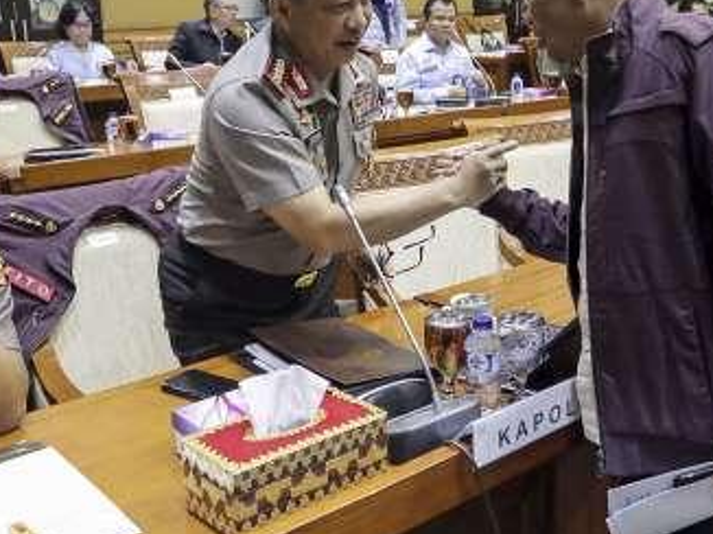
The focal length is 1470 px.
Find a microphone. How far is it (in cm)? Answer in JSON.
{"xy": [440, 408], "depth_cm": 200.8}
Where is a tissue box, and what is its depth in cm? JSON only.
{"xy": [281, 465], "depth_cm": 176.9}
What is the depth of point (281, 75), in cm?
226.8
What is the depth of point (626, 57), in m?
1.816
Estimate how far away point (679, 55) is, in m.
1.793
